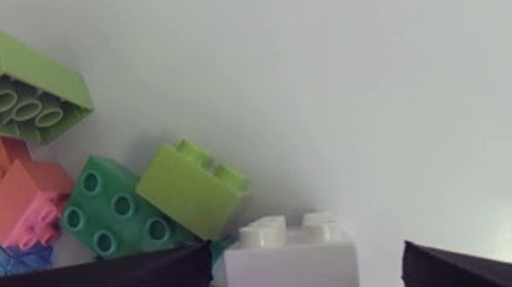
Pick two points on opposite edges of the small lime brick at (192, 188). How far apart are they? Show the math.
Physical size: about 2.3 cm
Edge pixels: (173, 218), (212, 158)
Apparent size = sqrt((212 - 173)^2 + (218 - 158)^2) = 72 px
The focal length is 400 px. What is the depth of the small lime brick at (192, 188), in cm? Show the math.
Distance from the camera = focal length * physical size / apparent size = 400 * 2.3 / 72 = 12.8 cm
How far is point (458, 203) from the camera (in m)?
0.153
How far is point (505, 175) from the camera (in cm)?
15.4
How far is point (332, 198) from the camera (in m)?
0.152
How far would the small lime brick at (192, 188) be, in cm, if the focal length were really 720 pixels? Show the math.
Distance from the camera = focal length * physical size / apparent size = 720 * 2.3 / 72 = 23.0 cm
